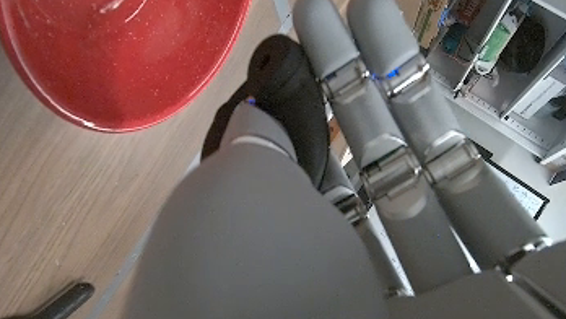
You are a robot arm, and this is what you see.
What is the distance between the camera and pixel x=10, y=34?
16 centimeters
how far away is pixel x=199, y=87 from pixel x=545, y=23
232 centimeters
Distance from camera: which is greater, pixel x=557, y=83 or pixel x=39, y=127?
pixel x=557, y=83
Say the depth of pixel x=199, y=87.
27 centimeters
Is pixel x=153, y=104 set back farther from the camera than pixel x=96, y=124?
yes
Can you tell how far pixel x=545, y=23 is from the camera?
195 centimeters
